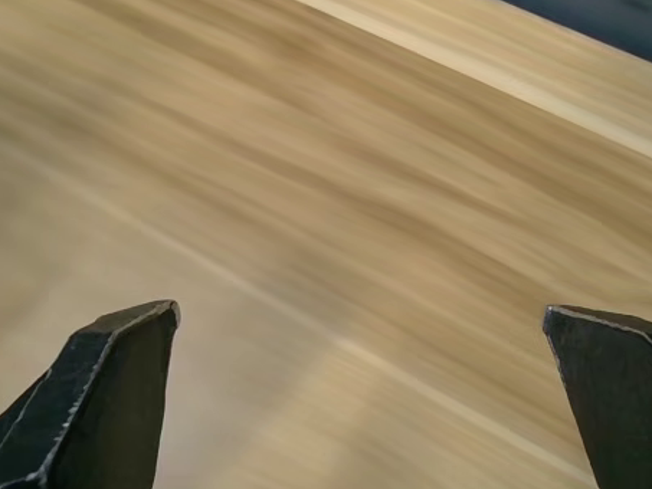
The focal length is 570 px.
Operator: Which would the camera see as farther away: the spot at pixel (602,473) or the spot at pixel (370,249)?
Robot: The spot at pixel (370,249) is the farther one.
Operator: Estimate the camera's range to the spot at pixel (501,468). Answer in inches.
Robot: Roughly 7.4 inches from the viewpoint.
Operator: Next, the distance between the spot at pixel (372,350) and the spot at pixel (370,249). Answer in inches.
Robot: Just about 1.6 inches.
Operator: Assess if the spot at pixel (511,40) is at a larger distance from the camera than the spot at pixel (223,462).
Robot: yes
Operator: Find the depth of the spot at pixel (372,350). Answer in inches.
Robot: 8.0 inches, roughly.
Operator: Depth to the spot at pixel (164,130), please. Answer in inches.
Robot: It's 9.7 inches away.
